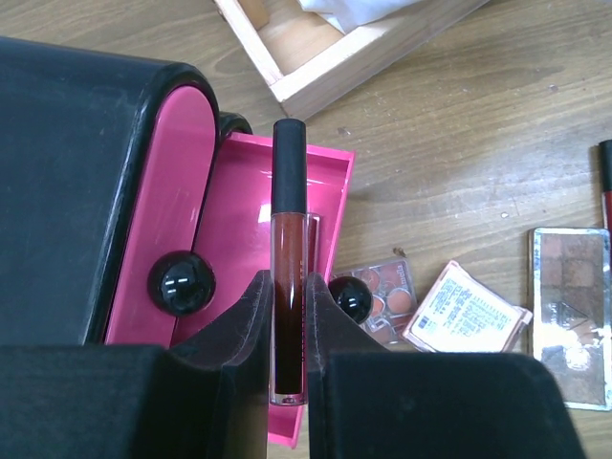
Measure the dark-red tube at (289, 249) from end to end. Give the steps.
Actual size ≈ 10.1 cm
Edge pixels: (289, 405), (290, 119)
Size in pixels = sqrt((290 - 289)^2 + (405 - 119)^2) = 286 px
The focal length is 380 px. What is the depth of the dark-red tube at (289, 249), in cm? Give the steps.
Distance from the camera = focal length * actual size / size in pixels = 380 * 10.1 / 286 = 13.4 cm
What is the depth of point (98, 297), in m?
0.143
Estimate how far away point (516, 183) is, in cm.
29.1
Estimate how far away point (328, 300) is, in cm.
11.1
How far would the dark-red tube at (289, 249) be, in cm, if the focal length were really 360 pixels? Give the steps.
Distance from the camera = focal length * actual size / size in pixels = 360 * 10.1 / 286 = 12.7 cm
